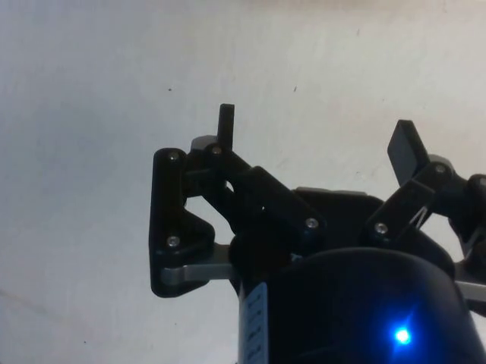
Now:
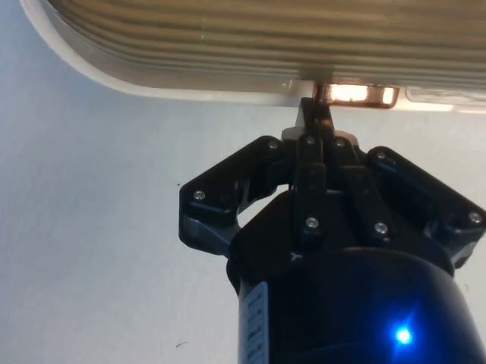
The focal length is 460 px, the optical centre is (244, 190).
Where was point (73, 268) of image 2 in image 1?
[66, 181]
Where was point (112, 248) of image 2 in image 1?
[105, 160]
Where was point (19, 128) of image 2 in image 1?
out of view
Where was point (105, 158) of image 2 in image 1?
[87, 60]
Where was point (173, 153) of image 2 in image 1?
[161, 53]
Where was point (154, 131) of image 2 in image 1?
[138, 27]
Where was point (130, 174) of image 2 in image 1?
[116, 78]
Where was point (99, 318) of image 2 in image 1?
[98, 232]
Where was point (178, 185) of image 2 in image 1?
[169, 90]
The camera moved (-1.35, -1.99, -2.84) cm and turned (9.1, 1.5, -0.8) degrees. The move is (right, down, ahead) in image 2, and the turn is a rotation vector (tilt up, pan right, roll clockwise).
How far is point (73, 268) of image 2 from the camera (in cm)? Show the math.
Match in image 1: (66, 181)
Lens distortion: small
With the camera's turn undone = (66, 181) rotated by (-9.1, -1.5, 0.8) degrees = (50, 252)
Parallax in x = 50 − 73 = -23 px
Pixels from centre = 50 − 244 = -194 px
Depth = (focal length × move right − pixels from centre × move ahead) / parallax = (460 × (-1.35) − (-194) × (-2.84)) / (-23) = (-621 − 550.96) / (-23) = -1171.96 / (-23) = 51.0 cm
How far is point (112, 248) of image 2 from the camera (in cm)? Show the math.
Match in image 1: (105, 160)
Lens distortion: small
With the camera's turn undone = (105, 160) rotated by (-9.1, -1.5, 0.8) degrees = (91, 231)
Parallax in x = 91 − 112 = -21 px
Pixels from centre = 91 − 244 = -153 px
Depth = (focal length × move right − pixels from centre × move ahead) / parallax = (460 × (-1.35) − (-153) × (-2.84)) / (-21) = (-621 − 434.52) / (-21) = -1055.52 / (-21) = 50.3 cm
